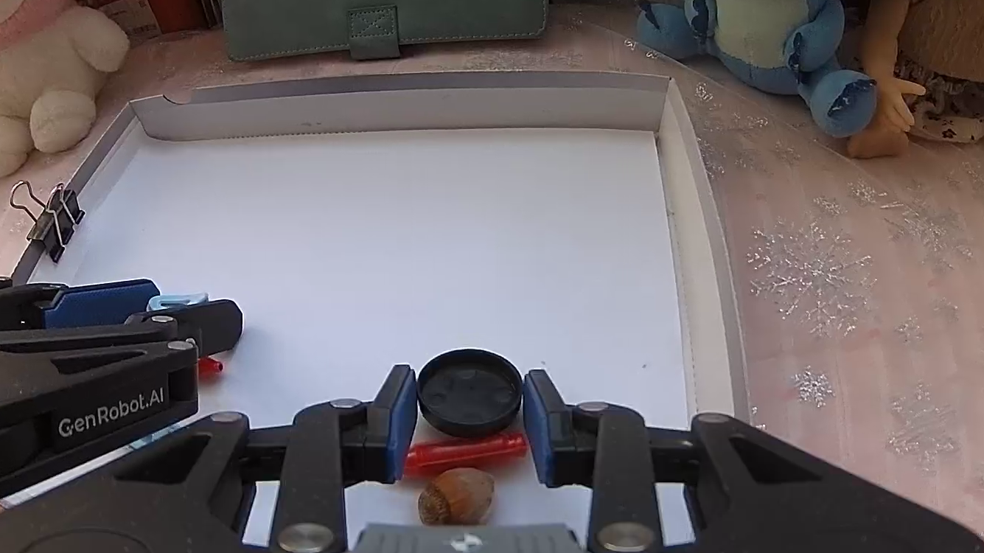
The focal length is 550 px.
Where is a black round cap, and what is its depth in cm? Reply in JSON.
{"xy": [470, 394], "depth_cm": 17.1}
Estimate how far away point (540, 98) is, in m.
0.252
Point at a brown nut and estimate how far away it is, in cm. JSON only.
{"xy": [456, 495], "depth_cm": 14.7}
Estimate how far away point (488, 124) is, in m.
0.265
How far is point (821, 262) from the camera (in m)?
0.205
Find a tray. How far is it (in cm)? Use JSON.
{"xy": [400, 220], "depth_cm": 23.5}
